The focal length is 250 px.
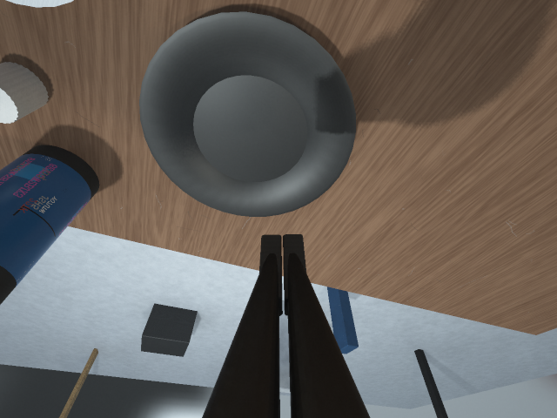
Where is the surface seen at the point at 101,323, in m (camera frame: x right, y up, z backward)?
(-1.557, -1.006, -2.217)

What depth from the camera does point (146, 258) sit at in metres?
1.545

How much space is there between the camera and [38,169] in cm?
19.9

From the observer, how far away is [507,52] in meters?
0.168

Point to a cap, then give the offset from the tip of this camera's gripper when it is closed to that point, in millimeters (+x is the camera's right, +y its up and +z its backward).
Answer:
[19,92], offset (-175, 95, -43)

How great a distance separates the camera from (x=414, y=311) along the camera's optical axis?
1972mm

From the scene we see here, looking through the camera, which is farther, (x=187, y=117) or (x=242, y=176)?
(x=242, y=176)

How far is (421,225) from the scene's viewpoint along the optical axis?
28.1cm

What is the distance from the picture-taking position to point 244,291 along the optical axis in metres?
1.800

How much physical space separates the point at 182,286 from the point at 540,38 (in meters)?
1.933

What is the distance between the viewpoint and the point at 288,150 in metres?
0.215

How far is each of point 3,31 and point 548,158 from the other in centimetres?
42.6

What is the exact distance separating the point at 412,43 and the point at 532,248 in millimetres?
305

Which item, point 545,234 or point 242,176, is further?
point 545,234

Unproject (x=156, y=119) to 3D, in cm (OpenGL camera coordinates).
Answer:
(-9.2, 6.7, -18.9)

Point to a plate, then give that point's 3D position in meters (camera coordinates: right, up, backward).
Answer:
[247, 114], at (-0.024, 0.073, -0.194)

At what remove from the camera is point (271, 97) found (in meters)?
0.185

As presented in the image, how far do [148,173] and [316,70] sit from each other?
175 mm

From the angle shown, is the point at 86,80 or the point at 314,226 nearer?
the point at 86,80
